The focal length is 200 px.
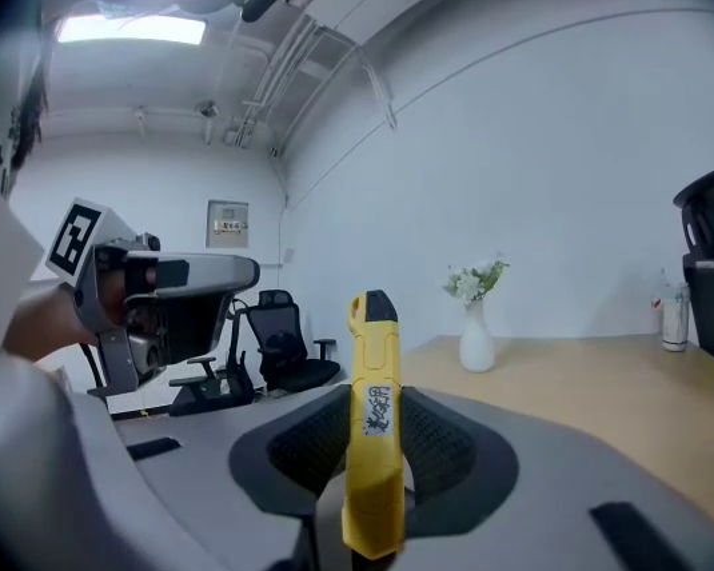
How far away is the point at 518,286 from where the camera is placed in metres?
0.642

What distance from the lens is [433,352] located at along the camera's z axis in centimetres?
70.3

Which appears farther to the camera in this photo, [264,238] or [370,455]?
[264,238]

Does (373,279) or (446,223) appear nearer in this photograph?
(446,223)

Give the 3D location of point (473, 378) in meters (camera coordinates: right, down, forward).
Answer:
(0.298, 0.243, 0.442)

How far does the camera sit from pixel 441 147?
2.796 feet

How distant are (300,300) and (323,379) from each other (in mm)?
1011

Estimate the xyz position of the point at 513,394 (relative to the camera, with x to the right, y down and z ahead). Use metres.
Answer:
(0.330, 0.235, 0.323)

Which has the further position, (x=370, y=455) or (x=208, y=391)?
(x=208, y=391)

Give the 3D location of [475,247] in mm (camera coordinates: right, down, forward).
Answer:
(510, -169, 773)

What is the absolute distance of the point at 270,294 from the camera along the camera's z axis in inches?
70.35

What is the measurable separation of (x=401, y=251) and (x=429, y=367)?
0.697 metres

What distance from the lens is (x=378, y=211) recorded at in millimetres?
1222

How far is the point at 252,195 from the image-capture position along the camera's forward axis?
87.72 inches

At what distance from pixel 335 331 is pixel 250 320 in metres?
0.726

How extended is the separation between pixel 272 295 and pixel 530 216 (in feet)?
6.260

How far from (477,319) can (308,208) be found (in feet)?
6.215

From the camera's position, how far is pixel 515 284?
64.9 cm

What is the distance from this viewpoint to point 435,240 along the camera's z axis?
927 mm

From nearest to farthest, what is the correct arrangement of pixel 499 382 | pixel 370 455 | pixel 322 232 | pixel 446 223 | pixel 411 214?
pixel 370 455, pixel 499 382, pixel 446 223, pixel 411 214, pixel 322 232

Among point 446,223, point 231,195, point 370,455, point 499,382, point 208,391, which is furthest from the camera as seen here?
point 231,195

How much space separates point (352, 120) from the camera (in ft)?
4.505

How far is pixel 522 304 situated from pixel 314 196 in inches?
73.98
